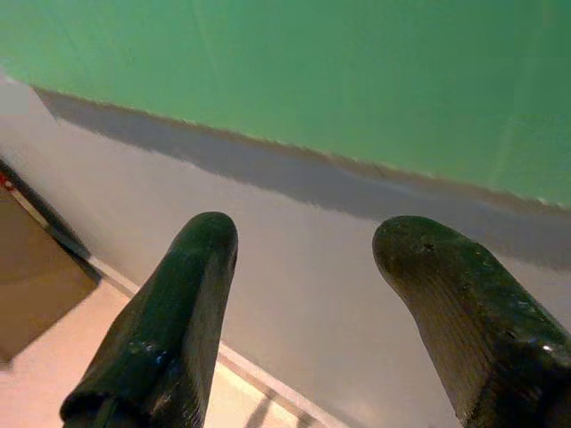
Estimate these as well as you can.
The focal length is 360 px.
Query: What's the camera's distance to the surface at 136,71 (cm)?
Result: About 21.6 cm.
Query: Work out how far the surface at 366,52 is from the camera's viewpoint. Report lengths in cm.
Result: About 12.3 cm.
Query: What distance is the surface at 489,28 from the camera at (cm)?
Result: About 9.8 cm.
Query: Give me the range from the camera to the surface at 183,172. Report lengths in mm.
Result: About 294 mm.
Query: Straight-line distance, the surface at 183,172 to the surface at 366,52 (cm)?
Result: About 20.5 cm.
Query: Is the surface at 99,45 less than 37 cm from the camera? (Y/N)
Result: Y.
